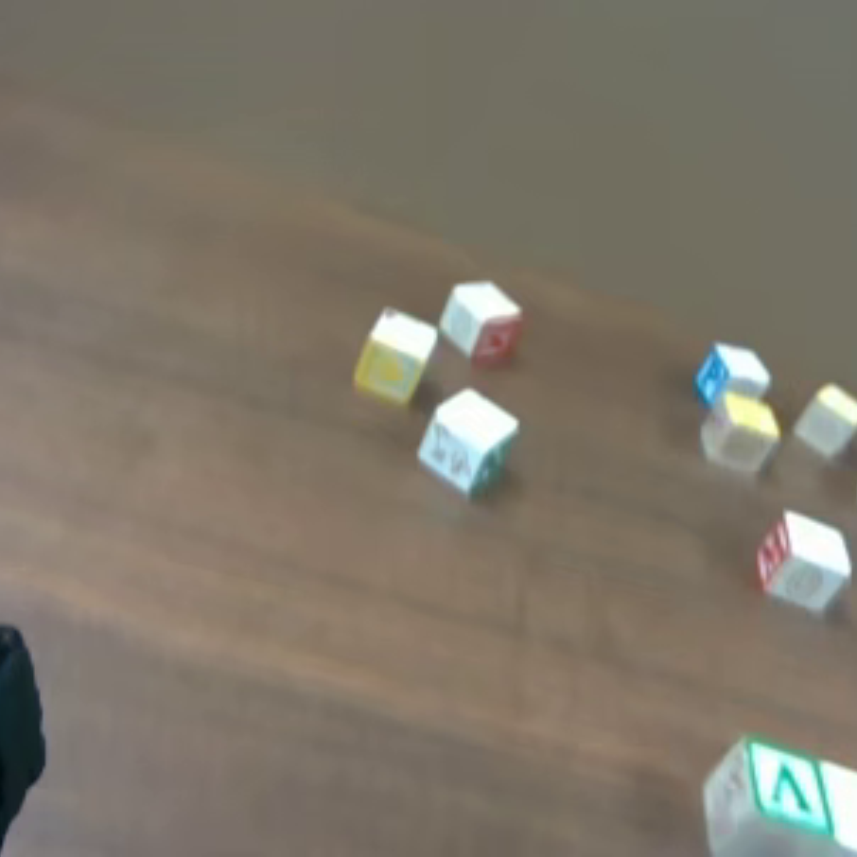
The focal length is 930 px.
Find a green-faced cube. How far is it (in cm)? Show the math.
Location: (472, 429)
Edges: (443, 479), (494, 403)
Span in pixels = sqrt((494 - 443)^2 + (479 - 403)^2) = 92 px
Real span ≈ 4.1 cm
Distance from the camera = focal length * real span / span in pixels = 930 * 4.1 / 92 = 41.4 cm
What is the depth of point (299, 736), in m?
0.288
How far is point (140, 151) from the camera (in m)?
0.582
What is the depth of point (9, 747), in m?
0.091
